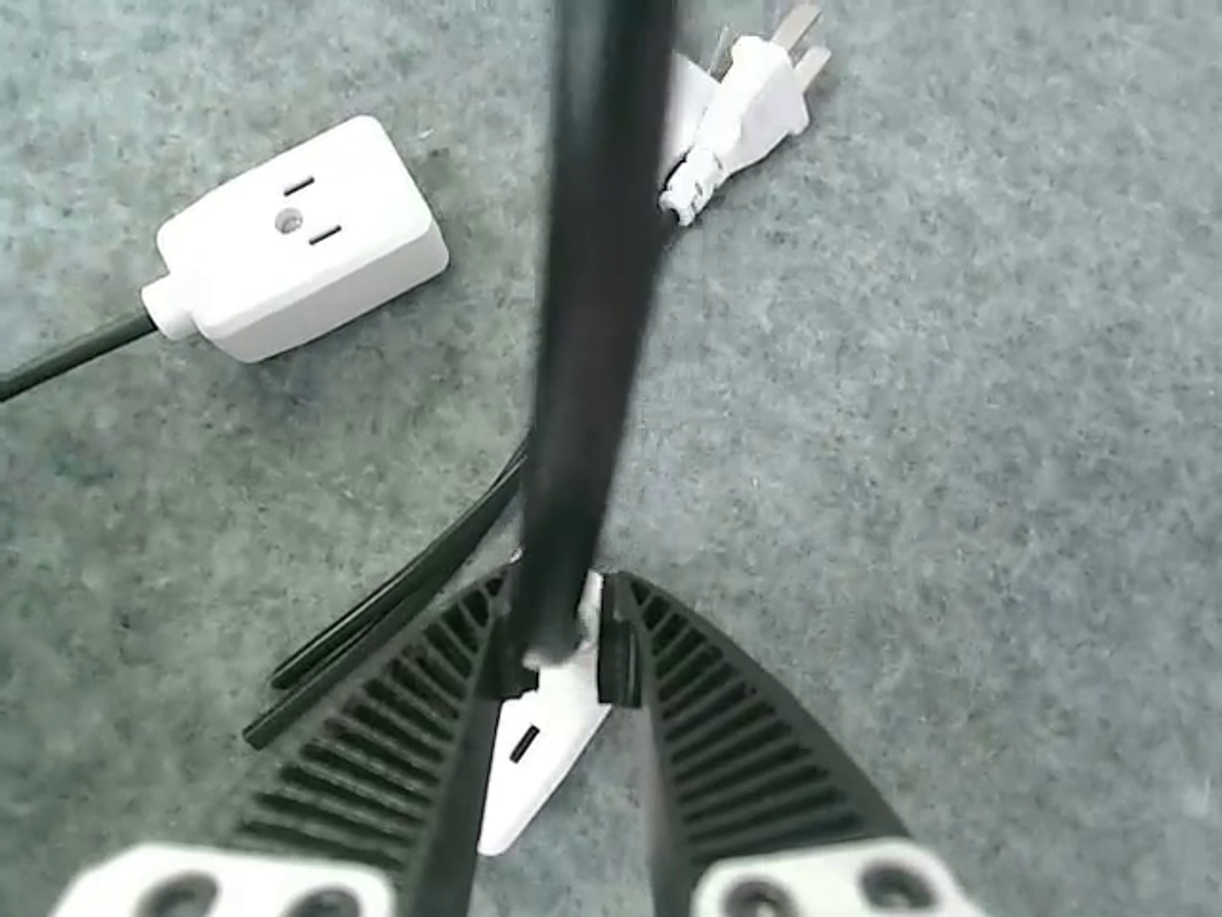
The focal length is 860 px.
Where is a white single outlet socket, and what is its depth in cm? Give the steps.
Location: (296, 239)
Edge pixels: (154, 321), (416, 185)
Size in the image = sqrt((416 - 154)^2 + (321 - 185)^2) = 295 px
Actual size ≈ 5.5 cm
Depth = focal length * actual size / size in the image = 860 * 5.5 / 295 = 16.0 cm
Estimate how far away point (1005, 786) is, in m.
0.165
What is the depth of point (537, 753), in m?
0.153
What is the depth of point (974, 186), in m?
0.193
